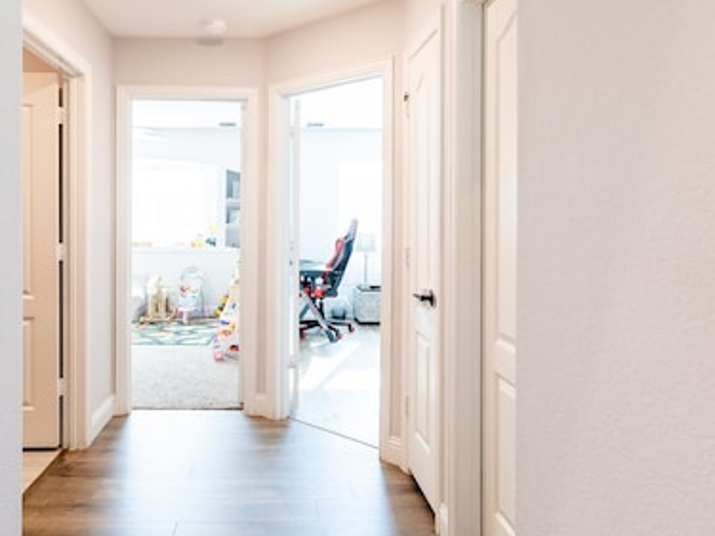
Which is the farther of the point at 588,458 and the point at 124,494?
the point at 124,494

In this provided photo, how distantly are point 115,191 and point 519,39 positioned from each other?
119 inches

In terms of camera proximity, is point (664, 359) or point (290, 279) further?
point (290, 279)

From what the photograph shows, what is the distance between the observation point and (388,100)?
309 centimetres

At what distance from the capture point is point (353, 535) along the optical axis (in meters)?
2.43

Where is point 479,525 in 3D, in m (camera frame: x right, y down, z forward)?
(0.43, 0.94, 2.30)

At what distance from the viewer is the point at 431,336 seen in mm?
2612

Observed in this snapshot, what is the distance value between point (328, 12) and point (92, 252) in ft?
6.34

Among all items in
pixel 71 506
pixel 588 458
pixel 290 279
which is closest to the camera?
pixel 588 458

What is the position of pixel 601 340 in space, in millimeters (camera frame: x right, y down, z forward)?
(382, 113, 1018)

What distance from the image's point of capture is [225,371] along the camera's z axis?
4887 mm

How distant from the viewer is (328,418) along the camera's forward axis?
3.87 meters

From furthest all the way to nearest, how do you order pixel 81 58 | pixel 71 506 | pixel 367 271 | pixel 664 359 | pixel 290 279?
1. pixel 367 271
2. pixel 290 279
3. pixel 81 58
4. pixel 71 506
5. pixel 664 359

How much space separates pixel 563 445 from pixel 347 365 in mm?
4220

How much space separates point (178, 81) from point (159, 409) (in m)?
2.19

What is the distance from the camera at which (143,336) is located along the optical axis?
20.1ft

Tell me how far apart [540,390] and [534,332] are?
0.37 feet

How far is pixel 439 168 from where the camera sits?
95.1 inches

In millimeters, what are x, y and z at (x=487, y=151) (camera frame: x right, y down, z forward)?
(456, -426, 2205)

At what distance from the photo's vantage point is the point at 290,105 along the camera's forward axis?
146 inches

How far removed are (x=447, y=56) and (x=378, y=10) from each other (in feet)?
3.27

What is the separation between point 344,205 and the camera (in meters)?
7.92

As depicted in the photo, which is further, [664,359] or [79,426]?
[79,426]
